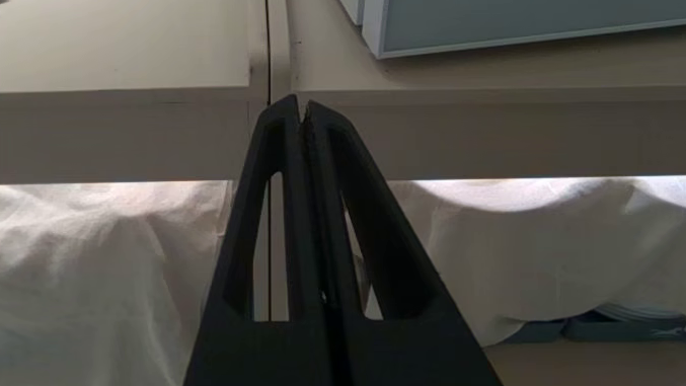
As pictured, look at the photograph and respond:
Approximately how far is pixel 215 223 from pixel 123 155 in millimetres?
281

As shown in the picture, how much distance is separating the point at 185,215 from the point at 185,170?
0.801ft

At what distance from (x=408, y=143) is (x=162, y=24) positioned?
0.761 feet

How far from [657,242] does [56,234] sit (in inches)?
27.63

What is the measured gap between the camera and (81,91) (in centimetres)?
47.7

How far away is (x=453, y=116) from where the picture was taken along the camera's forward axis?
1.753 ft

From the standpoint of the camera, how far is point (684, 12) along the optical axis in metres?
0.57

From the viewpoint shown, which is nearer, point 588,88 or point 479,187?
point 588,88

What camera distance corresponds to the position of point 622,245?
83.6 centimetres

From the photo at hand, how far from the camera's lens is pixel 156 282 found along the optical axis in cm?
77.8

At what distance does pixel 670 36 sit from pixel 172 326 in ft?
1.96

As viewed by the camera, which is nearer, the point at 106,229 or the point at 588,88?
the point at 588,88

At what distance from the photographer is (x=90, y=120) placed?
0.49 meters

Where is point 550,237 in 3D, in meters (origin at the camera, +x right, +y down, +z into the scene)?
(0.237, 0.051, 0.825)

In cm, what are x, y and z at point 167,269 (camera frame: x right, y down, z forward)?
(-21.1, 9.3, 78.5)

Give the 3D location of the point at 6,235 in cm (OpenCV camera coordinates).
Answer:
(-40.9, 5.4, 76.6)

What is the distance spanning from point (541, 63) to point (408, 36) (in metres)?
0.11

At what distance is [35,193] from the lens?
0.81m

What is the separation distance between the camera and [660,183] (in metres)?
0.82

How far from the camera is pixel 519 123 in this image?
54.7 centimetres

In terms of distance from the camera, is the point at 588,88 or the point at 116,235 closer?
the point at 588,88
